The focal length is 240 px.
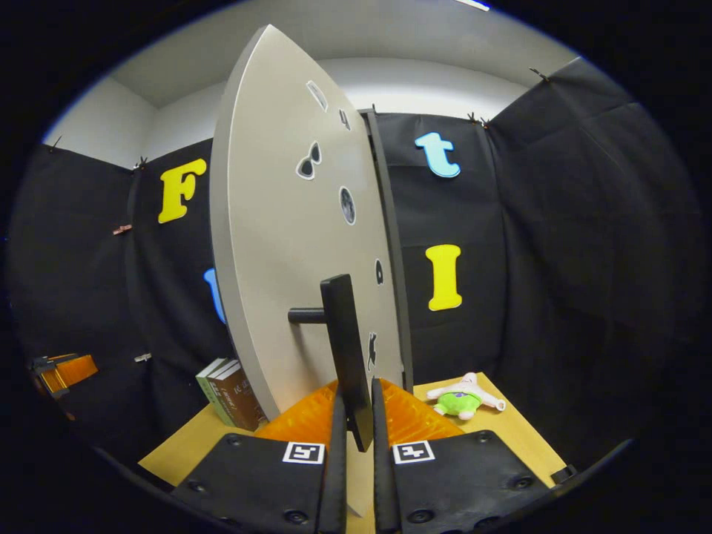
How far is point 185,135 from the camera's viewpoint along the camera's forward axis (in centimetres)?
72.7

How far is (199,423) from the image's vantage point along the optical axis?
0.507 metres

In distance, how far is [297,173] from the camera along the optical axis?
175 millimetres

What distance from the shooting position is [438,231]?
1.008 m

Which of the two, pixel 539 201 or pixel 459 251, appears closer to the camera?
pixel 539 201

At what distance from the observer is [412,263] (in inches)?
39.34

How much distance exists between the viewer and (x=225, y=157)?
0.347 ft

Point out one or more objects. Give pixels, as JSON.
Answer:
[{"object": "black handle", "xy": [346, 348]}]

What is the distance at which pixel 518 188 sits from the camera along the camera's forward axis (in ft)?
2.872

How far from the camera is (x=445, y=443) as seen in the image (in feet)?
0.193

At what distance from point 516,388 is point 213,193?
1.398 m

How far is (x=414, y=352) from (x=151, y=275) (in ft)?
3.938

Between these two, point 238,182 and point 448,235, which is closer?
point 238,182

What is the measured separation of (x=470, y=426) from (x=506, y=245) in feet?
3.095

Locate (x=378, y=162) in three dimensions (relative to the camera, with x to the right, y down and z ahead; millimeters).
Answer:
(45, -234, 430)

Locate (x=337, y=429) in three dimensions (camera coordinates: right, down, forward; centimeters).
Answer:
(-0.8, 7.8, 7.8)

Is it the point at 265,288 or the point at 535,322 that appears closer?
the point at 265,288
